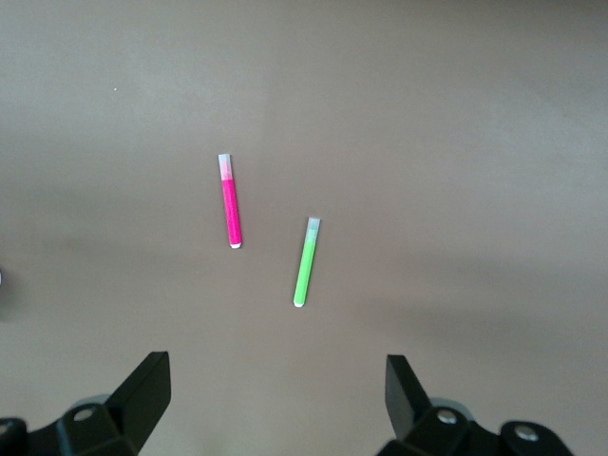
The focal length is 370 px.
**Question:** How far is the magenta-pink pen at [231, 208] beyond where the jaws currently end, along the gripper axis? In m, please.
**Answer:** 0.360 meters

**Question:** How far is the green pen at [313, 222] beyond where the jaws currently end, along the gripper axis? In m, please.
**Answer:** 0.357 meters

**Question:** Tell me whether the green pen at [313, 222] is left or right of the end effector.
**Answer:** right

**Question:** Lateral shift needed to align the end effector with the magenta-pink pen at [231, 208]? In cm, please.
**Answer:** left by 9.1 centimeters

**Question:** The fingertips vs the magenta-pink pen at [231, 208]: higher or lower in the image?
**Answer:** lower

